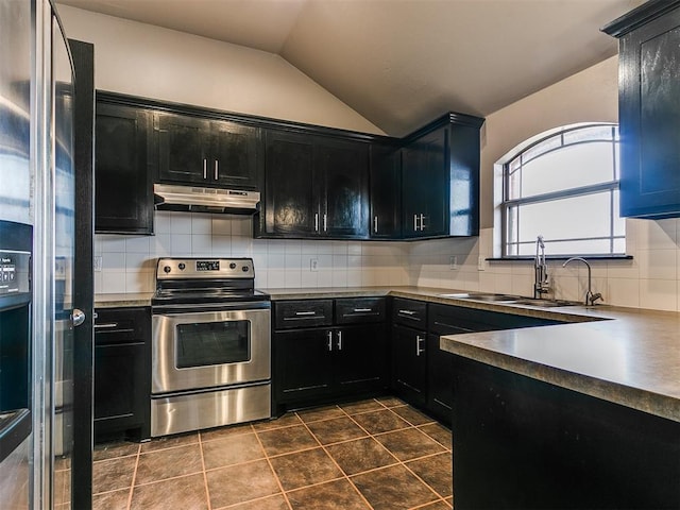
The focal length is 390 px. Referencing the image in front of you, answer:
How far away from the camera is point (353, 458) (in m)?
2.28

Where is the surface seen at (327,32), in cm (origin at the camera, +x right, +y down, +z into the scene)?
(-9, -172, 299)

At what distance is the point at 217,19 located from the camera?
306 cm

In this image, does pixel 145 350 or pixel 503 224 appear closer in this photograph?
pixel 145 350

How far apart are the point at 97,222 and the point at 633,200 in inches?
125

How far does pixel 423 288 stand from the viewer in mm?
3666

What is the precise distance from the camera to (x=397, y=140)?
12.1 ft

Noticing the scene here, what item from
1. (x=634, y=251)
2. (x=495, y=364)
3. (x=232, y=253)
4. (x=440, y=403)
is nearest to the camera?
(x=495, y=364)

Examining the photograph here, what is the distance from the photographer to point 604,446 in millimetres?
857

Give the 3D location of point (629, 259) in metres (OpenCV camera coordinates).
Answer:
(1.64, 0.03, 2.20)

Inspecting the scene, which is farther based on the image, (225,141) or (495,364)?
(225,141)

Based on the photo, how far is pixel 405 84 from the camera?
3.14m

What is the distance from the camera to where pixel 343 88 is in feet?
11.7

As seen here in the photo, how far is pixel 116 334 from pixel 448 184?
262 centimetres

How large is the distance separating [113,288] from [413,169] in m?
2.69

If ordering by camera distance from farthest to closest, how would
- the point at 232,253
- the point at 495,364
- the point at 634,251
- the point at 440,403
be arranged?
the point at 232,253 > the point at 440,403 > the point at 634,251 > the point at 495,364

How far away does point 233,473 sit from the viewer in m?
2.13

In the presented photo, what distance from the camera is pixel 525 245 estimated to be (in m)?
3.02

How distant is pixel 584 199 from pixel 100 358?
332cm

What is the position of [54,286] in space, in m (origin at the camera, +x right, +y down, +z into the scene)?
(-0.72, 0.08, 0.98)

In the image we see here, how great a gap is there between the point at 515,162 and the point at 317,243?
1.85 m

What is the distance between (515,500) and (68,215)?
161 centimetres

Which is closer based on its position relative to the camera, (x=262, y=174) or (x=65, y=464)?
(x=65, y=464)
